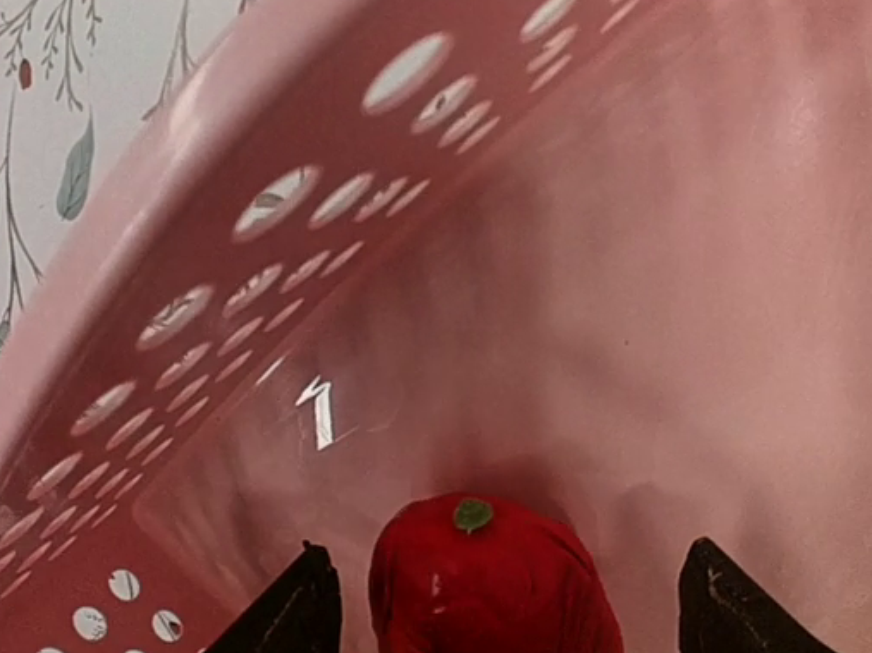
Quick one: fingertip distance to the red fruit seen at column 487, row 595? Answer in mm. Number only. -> 7
